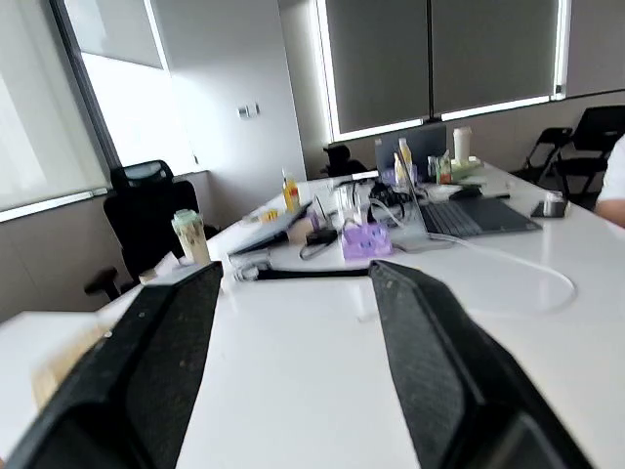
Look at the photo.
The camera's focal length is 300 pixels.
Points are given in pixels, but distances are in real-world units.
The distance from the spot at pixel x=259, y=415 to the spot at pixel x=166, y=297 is 33.3 cm.
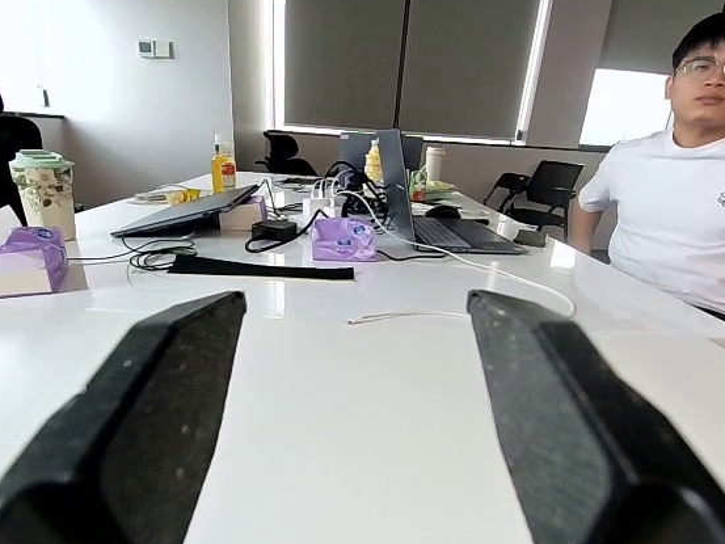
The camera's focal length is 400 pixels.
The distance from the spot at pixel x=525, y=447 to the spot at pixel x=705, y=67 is 111.8 cm.
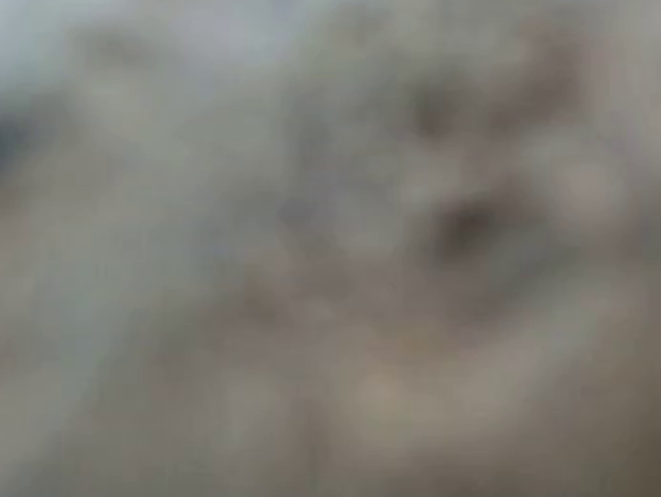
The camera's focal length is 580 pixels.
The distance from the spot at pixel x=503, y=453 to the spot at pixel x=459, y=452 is 0.5 cm.
